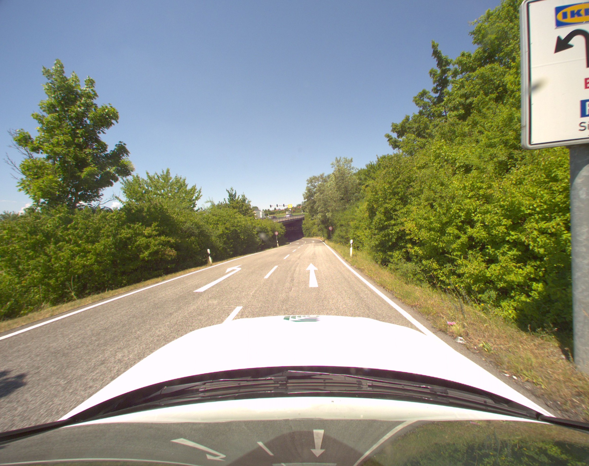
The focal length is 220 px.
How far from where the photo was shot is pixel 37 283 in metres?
6.19

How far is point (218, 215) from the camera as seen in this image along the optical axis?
19.1m

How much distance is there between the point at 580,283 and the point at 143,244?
11.6 m

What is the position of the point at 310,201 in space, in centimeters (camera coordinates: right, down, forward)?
(213, -529, 3973)

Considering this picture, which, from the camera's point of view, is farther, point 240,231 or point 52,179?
point 240,231

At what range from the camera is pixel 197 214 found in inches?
663

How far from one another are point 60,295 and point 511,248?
11.5 meters

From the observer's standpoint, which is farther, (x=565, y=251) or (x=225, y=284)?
(x=225, y=284)

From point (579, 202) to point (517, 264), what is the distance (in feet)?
4.27

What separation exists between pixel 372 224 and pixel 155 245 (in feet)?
30.1

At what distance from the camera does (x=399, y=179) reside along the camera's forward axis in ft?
25.1

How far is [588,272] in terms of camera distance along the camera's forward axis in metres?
3.39

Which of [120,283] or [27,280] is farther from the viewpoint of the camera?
[120,283]

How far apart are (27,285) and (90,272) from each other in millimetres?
1346

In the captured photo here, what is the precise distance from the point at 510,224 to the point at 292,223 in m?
70.2

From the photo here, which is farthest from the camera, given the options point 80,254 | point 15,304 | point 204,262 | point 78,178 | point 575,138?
point 204,262

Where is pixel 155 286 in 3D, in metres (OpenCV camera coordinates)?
(-4.40, 1.66, 6.79)

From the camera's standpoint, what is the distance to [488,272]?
14.6 ft

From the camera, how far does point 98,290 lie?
8173 mm

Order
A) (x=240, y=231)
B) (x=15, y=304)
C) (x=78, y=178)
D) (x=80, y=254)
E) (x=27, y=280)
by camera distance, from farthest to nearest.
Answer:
(x=240, y=231), (x=78, y=178), (x=80, y=254), (x=27, y=280), (x=15, y=304)

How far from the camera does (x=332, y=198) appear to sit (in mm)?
27177

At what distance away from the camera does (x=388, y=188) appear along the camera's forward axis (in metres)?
8.76

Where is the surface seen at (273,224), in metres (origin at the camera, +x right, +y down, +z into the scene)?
(-4.97, -1.36, 44.24)
